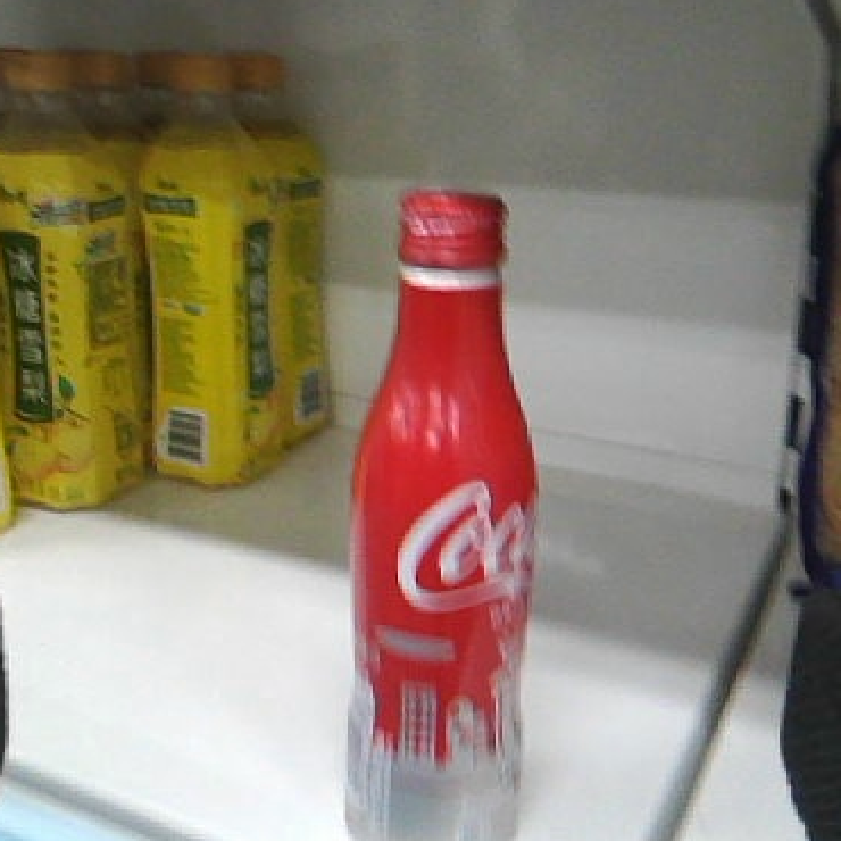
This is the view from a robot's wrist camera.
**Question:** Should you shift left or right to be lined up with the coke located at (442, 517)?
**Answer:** right

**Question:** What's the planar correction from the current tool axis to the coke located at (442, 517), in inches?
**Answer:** 0.4 in right and 2.4 in down

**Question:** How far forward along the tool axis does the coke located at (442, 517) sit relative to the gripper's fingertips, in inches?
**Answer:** around 6.0 in

